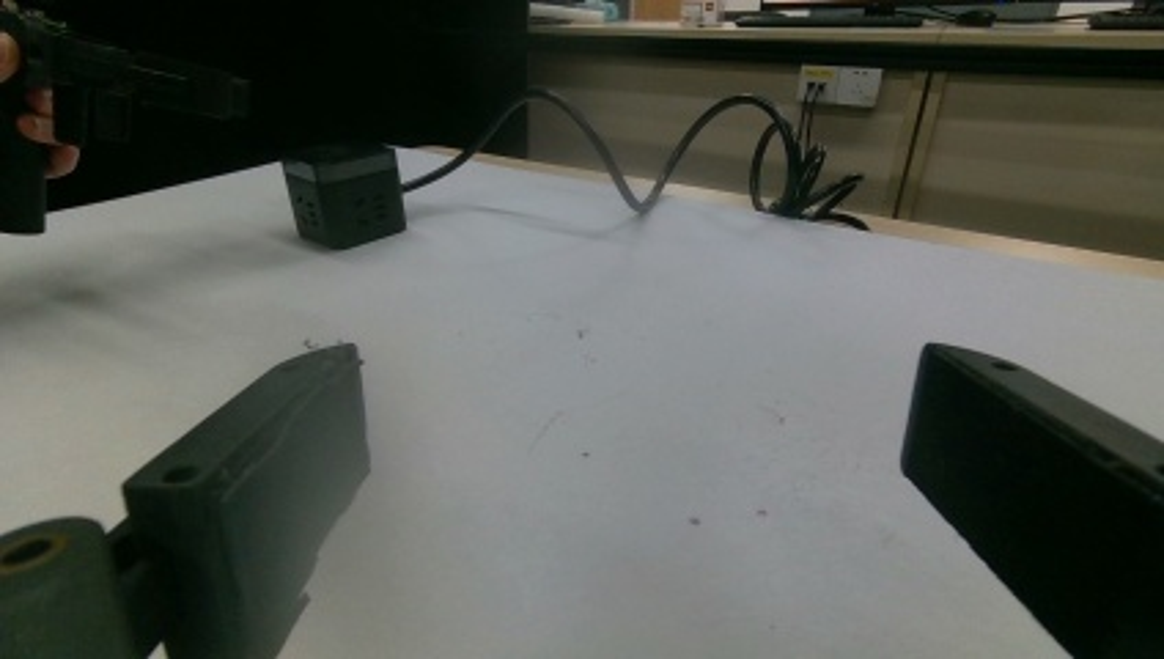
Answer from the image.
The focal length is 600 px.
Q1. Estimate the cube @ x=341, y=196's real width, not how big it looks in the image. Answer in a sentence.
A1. From the image, the width of the cube @ x=341, y=196 is estimated at 2.9 inches.

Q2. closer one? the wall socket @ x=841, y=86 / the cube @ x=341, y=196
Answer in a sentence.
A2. Of the wall socket @ x=841, y=86 and the cube @ x=341, y=196, the lower depth value goes to the cube.

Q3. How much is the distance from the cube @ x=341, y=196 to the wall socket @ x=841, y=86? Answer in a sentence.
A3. The 3D distance between the cube @ x=341, y=196 and the wall socket @ x=841, y=86 comes to 50.6 inches.

